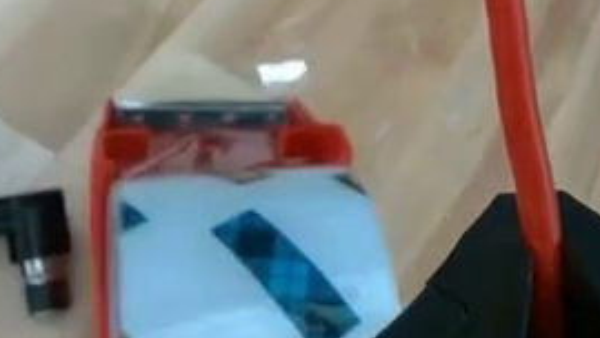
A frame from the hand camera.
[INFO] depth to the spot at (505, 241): 3.3 in
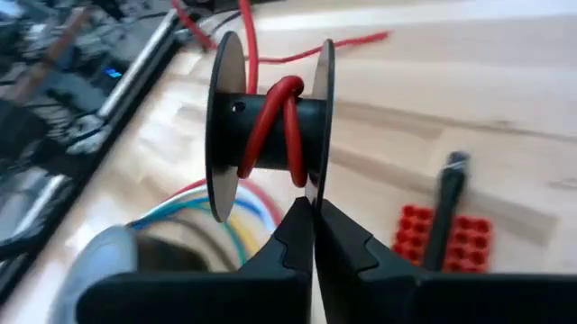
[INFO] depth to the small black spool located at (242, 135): 4.1 in
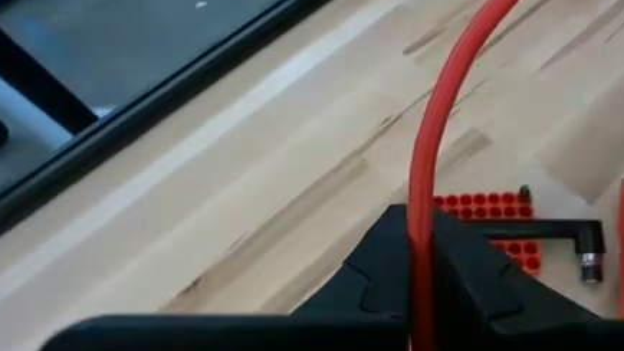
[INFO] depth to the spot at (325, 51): 14.8 in
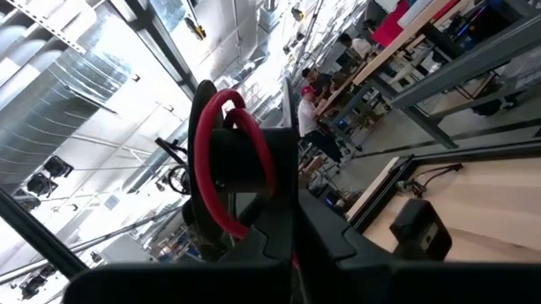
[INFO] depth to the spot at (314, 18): 203.0 in
